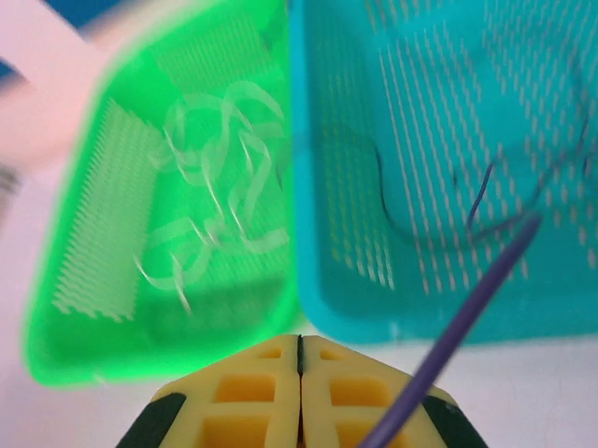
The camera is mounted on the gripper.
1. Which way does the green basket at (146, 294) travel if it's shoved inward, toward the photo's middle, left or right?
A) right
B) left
A) right
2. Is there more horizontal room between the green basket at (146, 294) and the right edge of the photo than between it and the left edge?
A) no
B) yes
B) yes
